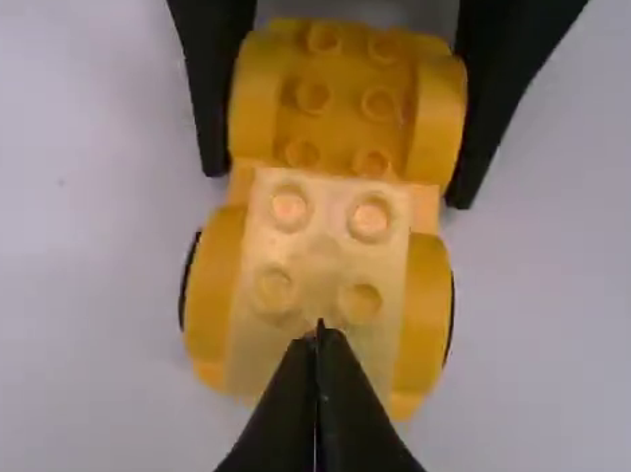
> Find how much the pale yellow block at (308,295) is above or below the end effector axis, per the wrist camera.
Offset is 0.006 metres up.
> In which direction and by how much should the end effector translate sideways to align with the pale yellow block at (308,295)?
Approximately 0.002 metres to the left.
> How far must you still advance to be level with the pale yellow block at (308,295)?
Something like 0.012 metres.
